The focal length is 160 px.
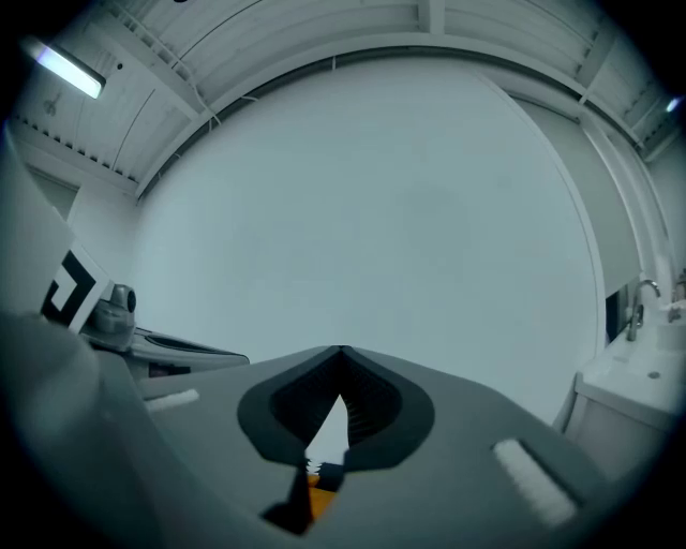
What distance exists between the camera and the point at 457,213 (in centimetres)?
36.6

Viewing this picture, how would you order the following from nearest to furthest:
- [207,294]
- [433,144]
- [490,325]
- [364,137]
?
1. [490,325]
2. [433,144]
3. [364,137]
4. [207,294]

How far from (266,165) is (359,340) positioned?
2.383ft

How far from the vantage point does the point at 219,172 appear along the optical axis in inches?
26.49

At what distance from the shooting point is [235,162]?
64.2cm

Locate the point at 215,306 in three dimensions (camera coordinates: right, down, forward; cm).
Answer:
(-48.8, 13.9, 52.0)

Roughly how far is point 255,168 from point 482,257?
2.847ft

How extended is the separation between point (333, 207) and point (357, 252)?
0.510ft

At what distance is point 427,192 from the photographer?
0.394 m

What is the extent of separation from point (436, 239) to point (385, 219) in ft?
0.467

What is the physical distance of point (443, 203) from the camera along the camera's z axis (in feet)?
1.244

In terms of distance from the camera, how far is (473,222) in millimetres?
352

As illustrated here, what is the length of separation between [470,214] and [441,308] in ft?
0.854

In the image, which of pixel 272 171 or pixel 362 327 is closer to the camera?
pixel 362 327

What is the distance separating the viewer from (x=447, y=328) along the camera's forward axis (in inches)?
13.16

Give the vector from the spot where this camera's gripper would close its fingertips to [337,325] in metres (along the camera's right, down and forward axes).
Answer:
(-0.010, 0.089, 0.295)

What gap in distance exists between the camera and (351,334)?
38.9 cm

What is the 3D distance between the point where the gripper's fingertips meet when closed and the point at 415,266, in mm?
330

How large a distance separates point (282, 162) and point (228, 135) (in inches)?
29.18

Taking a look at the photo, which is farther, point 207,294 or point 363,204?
point 207,294

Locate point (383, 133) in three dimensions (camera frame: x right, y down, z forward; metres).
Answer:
(0.137, -0.473, 0.458)

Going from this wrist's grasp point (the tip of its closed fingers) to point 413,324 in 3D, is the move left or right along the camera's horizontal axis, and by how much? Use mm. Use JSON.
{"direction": "right", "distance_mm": 172}

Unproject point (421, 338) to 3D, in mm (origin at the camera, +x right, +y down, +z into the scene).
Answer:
(185, 163, 346)

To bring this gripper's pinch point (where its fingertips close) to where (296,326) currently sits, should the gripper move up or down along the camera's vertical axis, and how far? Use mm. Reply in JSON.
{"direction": "down", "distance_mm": 105}

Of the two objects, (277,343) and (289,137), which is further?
(289,137)

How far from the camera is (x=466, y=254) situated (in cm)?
34.7

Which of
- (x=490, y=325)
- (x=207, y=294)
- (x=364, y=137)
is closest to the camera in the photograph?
(x=490, y=325)
